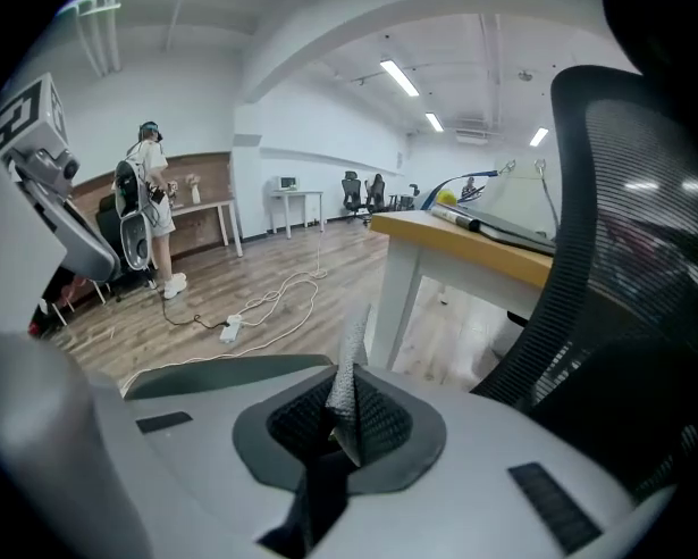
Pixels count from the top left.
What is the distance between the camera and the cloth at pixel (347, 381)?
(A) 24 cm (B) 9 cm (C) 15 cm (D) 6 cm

(B) 9 cm

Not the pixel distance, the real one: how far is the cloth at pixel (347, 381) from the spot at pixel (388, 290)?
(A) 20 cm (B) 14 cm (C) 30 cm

(A) 20 cm

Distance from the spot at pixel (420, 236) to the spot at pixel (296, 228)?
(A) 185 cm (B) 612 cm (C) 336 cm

(C) 336 cm

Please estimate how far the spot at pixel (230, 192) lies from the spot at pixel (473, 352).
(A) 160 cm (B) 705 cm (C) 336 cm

(C) 336 cm

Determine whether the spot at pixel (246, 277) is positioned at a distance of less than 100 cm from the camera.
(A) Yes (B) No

(B) No

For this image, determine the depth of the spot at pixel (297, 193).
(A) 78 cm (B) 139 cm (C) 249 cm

(C) 249 cm

